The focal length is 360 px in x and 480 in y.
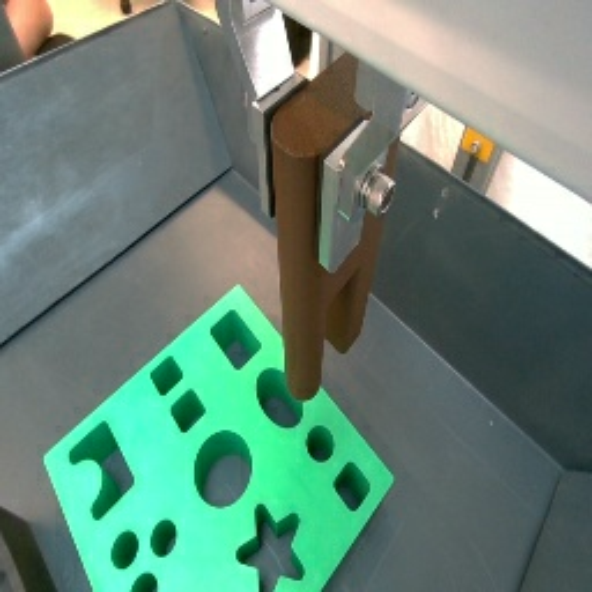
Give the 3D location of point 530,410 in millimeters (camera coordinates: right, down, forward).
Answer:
(262, 93, 387)

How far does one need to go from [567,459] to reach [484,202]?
0.22m

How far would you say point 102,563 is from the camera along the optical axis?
292 millimetres

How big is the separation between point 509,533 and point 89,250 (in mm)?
553

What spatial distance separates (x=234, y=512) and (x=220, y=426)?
0.06 meters

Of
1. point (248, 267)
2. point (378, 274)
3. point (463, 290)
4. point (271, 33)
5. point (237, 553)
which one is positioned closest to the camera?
point (271, 33)

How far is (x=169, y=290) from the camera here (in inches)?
19.01

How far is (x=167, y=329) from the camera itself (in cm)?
45.5

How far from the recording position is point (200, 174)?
0.57 metres

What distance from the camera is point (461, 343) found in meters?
0.42

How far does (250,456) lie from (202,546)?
70 mm

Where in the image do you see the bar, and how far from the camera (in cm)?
(308, 243), 14.3 cm

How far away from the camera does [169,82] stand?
53.7cm

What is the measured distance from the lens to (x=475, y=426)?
0.40 m

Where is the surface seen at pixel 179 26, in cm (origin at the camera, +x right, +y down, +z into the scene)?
(-16.7, -30.6, 54.1)

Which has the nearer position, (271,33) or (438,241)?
(271,33)

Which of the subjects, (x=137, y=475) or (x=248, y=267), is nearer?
(x=137, y=475)

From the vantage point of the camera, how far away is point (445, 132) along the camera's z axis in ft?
1.44
